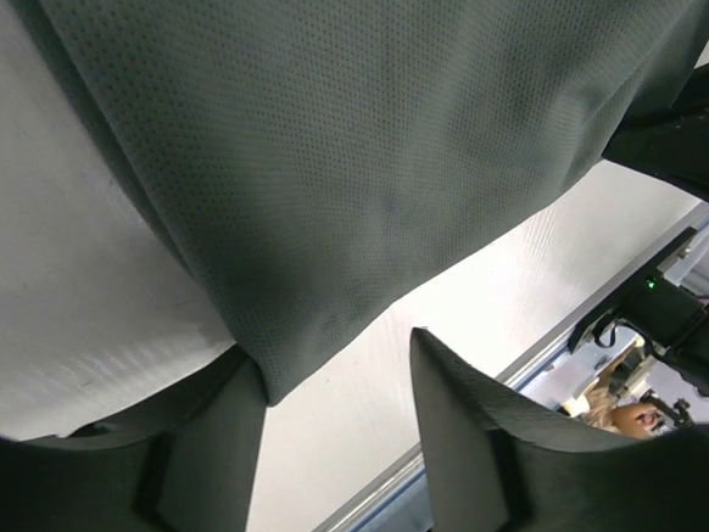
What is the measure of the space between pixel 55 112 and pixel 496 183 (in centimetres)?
13.2

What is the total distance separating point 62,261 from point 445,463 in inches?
3.37

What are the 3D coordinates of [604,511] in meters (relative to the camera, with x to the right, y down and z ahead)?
(0.023, 0.022, 0.043)

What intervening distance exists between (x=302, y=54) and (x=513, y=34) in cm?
6.1

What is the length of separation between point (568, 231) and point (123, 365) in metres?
0.250

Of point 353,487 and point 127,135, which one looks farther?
point 353,487

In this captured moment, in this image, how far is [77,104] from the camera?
7.7cm

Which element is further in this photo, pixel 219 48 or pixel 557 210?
pixel 557 210

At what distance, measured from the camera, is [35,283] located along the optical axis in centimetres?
8.9

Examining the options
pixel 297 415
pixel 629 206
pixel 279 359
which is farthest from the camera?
pixel 629 206

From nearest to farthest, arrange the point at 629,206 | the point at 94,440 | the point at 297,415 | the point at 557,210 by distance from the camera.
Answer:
the point at 94,440, the point at 297,415, the point at 557,210, the point at 629,206

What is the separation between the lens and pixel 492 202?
6.82 inches

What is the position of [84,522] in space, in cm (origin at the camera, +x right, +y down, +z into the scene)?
(-2.9, 2.7, 4.8)

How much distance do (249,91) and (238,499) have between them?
0.277 ft

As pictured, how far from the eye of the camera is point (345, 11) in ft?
0.305

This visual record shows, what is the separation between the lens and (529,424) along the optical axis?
0.074 metres

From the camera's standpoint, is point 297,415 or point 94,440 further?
point 297,415

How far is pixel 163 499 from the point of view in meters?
0.060

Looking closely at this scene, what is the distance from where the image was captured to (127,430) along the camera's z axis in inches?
2.73

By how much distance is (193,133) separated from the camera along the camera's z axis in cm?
8.8

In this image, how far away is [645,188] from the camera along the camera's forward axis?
1.081 feet

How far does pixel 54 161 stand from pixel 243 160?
3.4 centimetres

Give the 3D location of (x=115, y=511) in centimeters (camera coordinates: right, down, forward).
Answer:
(-2.8, 2.8, 5.2)
